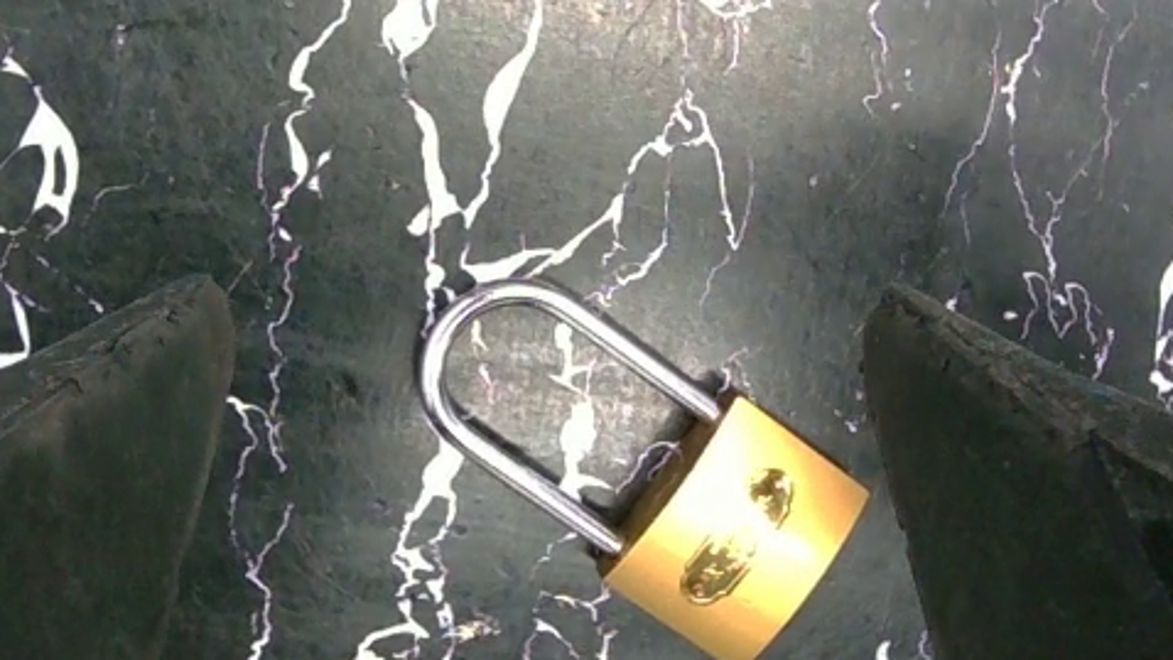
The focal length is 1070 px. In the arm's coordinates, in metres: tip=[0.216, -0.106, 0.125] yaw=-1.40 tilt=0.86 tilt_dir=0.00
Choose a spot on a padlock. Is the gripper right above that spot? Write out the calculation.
Padlock: at (720, 550)
Spot straight below the gripper: (465, 239)
Error right in the picture: about 0.060 m
Error up in the picture: about -0.075 m
Picture right, in the arm's axes = (cos(yaw), sin(yaw)) = (cos(-1.40), sin(-1.40)) = (0.170, -0.985)
Picture up, in the arm's axes = (-sin(yaw), cos(yaw)) = (0.985, 0.170)
Move = error right * picture right + error up * picture up = 0.060 * (0.170, -0.985) + (-0.075) * (0.985, 0.170) = (-0.064, -0.072) m
New position = tip + move = (0.216, -0.106) + (-0.064, -0.072) = (0.152, -0.178) m
Distance to move = sqrt((-0.064)^2 + (-0.072)^2) = 0.096 m
Lined up (within 0.02 m)? 0.096 >= 0.02, so no
